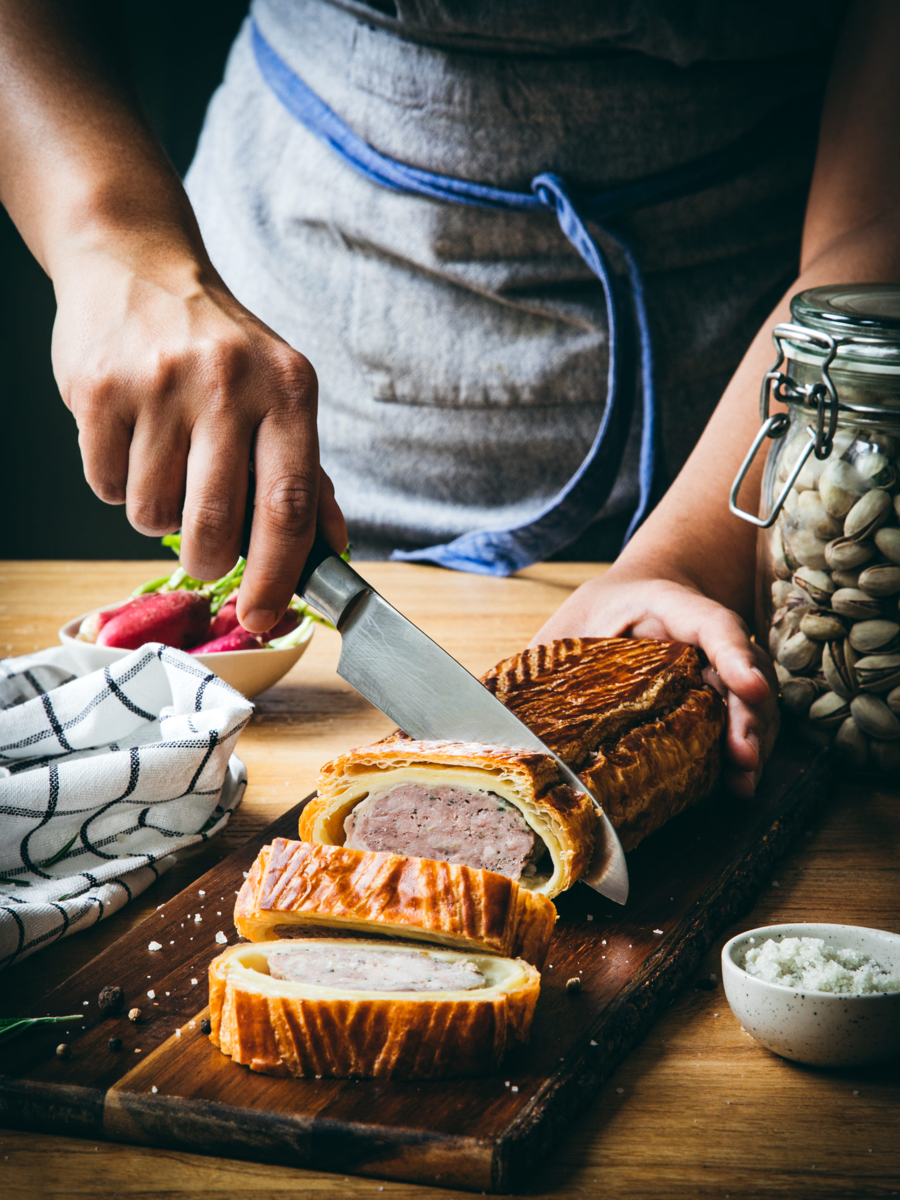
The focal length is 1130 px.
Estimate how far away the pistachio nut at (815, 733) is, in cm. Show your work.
Edge pixels: (799, 730), (832, 741)
Physical size ≈ 7.4 cm
Size in the image = √((832 − 799)² + (741 − 730)²) = 35 px
Depth = focal length × physical size / size in the image = 1130 × 7.4 / 35 = 238.9 cm
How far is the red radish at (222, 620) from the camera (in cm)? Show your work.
Edge pixels: (237, 596), (206, 638)
Physical size ≈ 12.2 cm
Size in the image = √((237 − 206)² + (638 − 596)²) = 52 px
Depth = focal length × physical size / size in the image = 1130 × 12.2 / 52 = 265.1 cm
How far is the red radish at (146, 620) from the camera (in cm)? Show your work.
Edge pixels: (101, 628), (208, 628)
Physical size ≈ 23.8 cm
Size in the image = 208 − 101 = 107 px
Depth = focal length × physical size / size in the image = 1130 × 23.8 / 107 = 251.3 cm
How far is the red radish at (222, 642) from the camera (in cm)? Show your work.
Edge pixels: (188, 649), (260, 641)
Physical size ≈ 16.3 cm
Size in the image = √((260 − 188)² + (649 − 641)²) = 72 px
Depth = focal length × physical size / size in the image = 1130 × 16.3 / 72 = 255.8 cm
